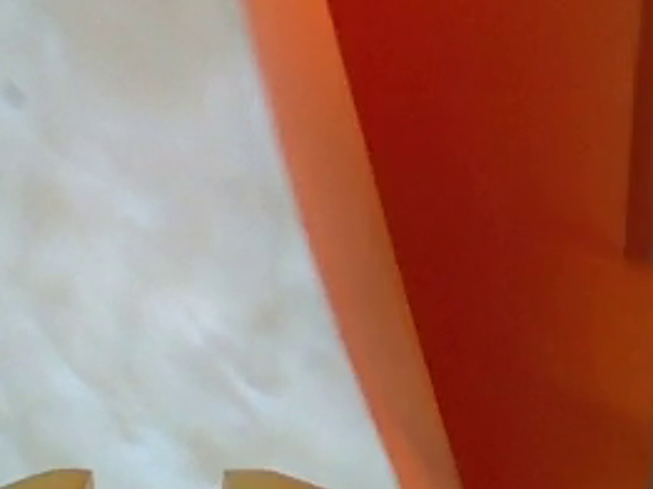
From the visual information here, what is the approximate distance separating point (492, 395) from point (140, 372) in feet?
0.230

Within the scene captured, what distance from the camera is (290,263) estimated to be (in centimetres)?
14.4

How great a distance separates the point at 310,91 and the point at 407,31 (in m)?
0.017

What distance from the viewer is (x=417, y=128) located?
0.123 m

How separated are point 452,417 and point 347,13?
0.052m

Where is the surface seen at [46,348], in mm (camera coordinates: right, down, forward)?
(-54, 20, 187)

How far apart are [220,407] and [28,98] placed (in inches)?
2.70

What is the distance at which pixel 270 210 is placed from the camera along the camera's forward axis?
145 millimetres

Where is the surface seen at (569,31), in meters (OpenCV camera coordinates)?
(0.026, -0.023, 0.110)

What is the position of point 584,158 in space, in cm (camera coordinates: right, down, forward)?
(2.7, -1.0, 11.2)

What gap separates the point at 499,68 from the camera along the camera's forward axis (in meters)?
0.116

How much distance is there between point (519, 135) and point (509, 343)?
0.024 metres

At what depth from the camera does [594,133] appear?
111 mm

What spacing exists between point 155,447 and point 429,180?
7.6 centimetres

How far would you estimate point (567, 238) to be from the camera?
11.4 centimetres

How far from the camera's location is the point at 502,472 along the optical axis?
4.82 inches

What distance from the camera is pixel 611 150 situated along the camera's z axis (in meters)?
0.110

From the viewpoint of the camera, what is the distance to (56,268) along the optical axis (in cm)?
18.1
